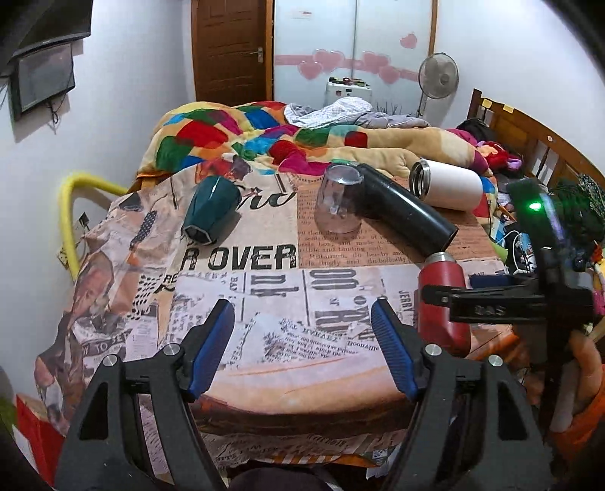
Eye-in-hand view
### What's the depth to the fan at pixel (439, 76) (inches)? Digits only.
47.4

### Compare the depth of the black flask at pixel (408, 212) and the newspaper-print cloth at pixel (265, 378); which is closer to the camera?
newspaper-print cloth

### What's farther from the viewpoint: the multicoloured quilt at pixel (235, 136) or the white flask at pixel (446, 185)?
multicoloured quilt

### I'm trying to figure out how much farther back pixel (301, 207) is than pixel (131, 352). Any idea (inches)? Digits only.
5.7

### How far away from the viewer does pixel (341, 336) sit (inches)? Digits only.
9.2

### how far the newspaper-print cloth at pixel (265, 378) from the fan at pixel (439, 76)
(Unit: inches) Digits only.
80.5

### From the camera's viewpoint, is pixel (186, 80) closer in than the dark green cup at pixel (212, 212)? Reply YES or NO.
NO

